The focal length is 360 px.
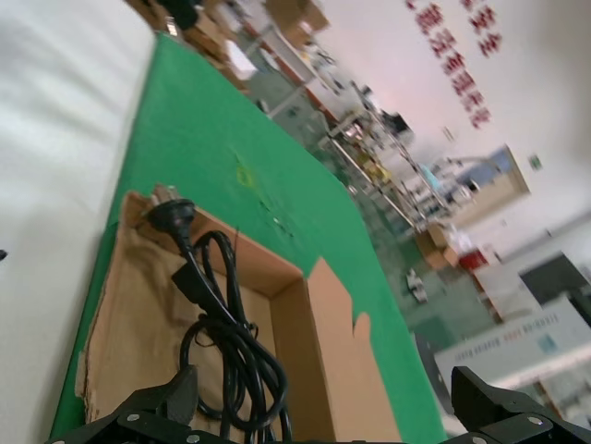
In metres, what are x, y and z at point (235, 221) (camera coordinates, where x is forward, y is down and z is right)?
(0.454, -0.003, -0.078)

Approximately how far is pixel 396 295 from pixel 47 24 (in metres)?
3.282

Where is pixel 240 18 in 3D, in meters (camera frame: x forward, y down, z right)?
(4.030, -2.312, -0.640)

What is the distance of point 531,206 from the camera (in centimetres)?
619.7

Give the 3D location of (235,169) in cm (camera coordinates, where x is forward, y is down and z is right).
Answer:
(53.4, -8.0, -9.1)

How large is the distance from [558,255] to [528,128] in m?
2.207

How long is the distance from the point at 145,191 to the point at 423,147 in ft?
19.270

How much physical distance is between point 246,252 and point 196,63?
44.7cm

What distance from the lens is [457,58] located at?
196.31 inches

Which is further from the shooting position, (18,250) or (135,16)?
(135,16)

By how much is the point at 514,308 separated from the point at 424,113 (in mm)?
3494

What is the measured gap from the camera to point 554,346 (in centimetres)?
189.6

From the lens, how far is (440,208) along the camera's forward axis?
557.0cm

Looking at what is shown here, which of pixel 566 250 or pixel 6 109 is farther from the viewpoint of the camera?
pixel 566 250

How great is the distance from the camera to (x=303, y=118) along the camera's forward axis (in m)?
4.432

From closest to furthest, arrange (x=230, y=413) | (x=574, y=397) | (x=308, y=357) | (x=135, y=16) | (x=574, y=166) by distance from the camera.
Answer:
1. (x=230, y=413)
2. (x=308, y=357)
3. (x=135, y=16)
4. (x=574, y=397)
5. (x=574, y=166)

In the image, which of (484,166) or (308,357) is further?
(484,166)

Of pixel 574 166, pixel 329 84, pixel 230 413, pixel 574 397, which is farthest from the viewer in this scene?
pixel 574 166

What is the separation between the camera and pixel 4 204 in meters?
0.248

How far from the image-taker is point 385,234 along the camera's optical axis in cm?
423.3

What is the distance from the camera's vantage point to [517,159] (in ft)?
19.103

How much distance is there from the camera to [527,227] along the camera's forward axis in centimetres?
638.0

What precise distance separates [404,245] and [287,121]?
214.7 centimetres
